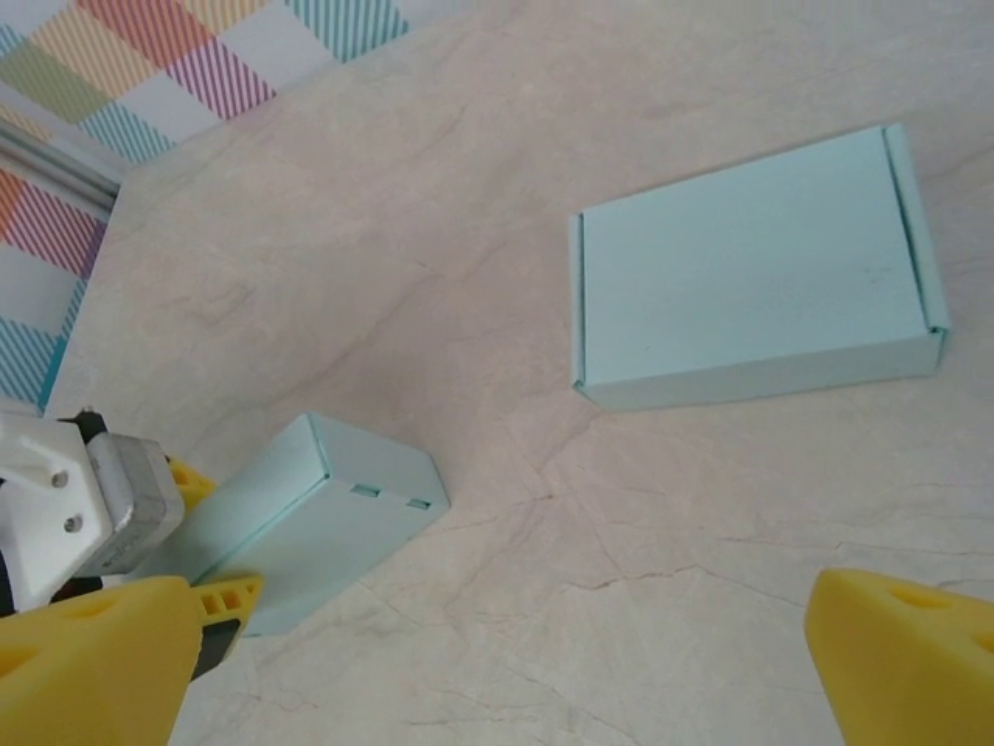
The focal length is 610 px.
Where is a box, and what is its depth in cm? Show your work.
Location: (771, 275)
Edges: (736, 166), (767, 394)
Span in pixels = √((767 − 736)² + (394 − 166)²) = 230 px
Physical span ≈ 11.0 cm
Depth = focal length × physical span / span in pixels = 610 × 11.0 / 230 = 29.2 cm
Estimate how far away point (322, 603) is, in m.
0.384
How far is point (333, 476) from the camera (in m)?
0.274
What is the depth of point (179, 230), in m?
0.654
